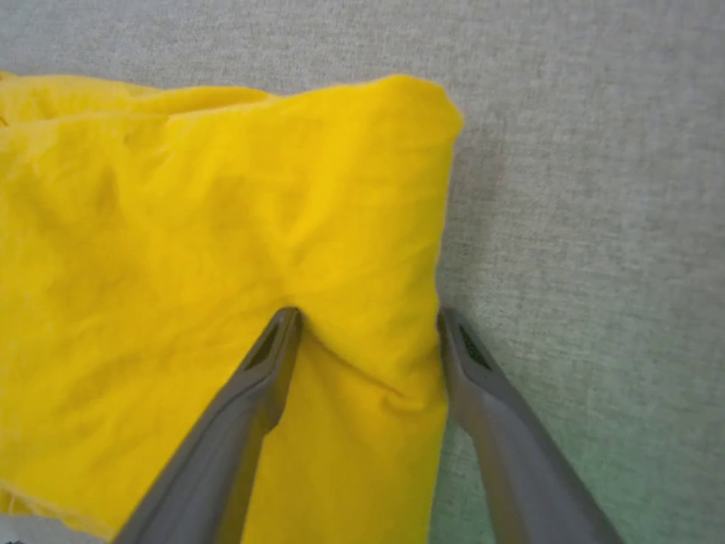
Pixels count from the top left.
front-most of point (521,248), point (146,42) ... point (521,248)
spatial distance point (704,472) to point (445,502) (centimeters) ... 6
point (468,306) depth estimate (centimeters) ... 10
point (374,365) camera range (centimeters) ... 9
